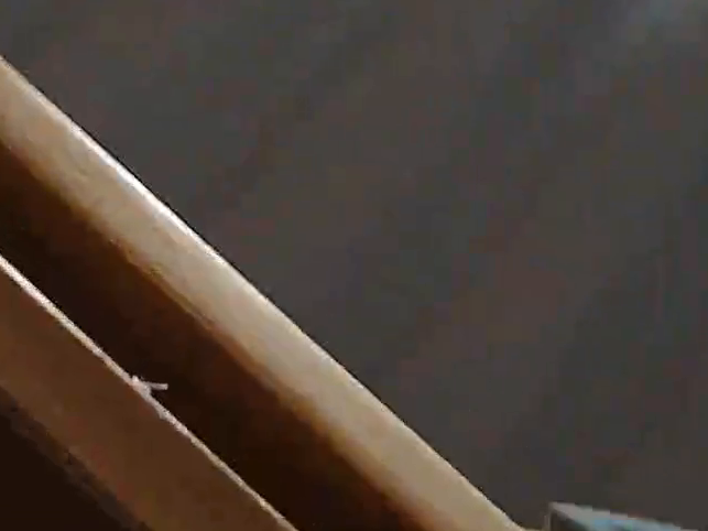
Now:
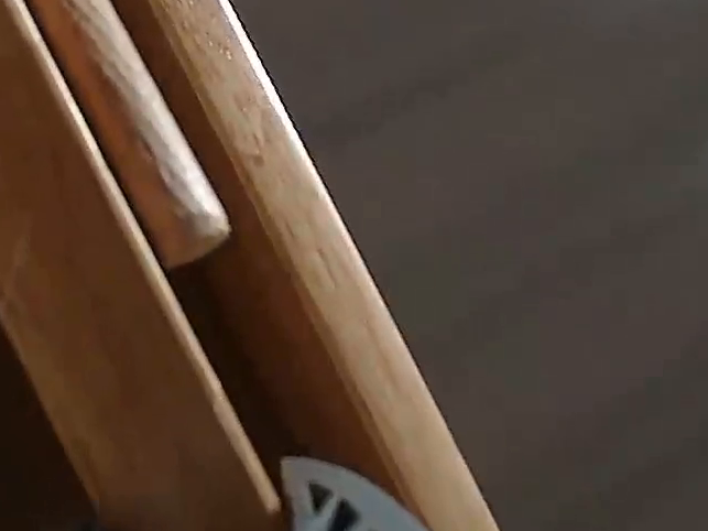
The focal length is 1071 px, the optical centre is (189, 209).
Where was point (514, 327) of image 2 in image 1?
[495, 257]
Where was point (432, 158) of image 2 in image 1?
[361, 134]
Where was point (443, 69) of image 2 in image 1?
[341, 52]
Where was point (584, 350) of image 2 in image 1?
[568, 254]
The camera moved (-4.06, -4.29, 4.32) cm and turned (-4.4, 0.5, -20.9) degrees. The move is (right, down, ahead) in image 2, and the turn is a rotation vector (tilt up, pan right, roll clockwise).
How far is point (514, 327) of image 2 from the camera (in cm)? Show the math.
Match in image 1: (495, 257)
Lens distortion: small
Without the rotation = (495, 257) rotated by (4.4, -0.5, 20.9) degrees = (462, 280)
Disparity in x = 462 - 514 = -52 px
Pixels from centre = 462 - 189 = 273 px
Depth = (focal length * move right - pixels from centre * move ahead) / disparity = (1071 * (-4.06) - 273 * 4.32) / (-52) = (-4348.26 - 1179.36) / (-52) = -5527.62 / (-52) = 106.3 cm
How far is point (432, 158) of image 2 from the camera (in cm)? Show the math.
Match in image 1: (361, 134)
Lens distortion: small
Without the rotation = (361, 134) rotated by (4.4, -0.5, 20.9) degrees = (383, 118)
Disparity in x = 383 - 432 = -49 px
Pixels from centre = 383 - 189 = 194 px
Depth = (focal length * move right - pixels from centre * move ahead) / disparity = (1071 * (-4.06) - 194 * 4.32) / (-49) = (-4348.26 - 838.08) / (-49) = -5186.34 / (-49) = 105.8 cm
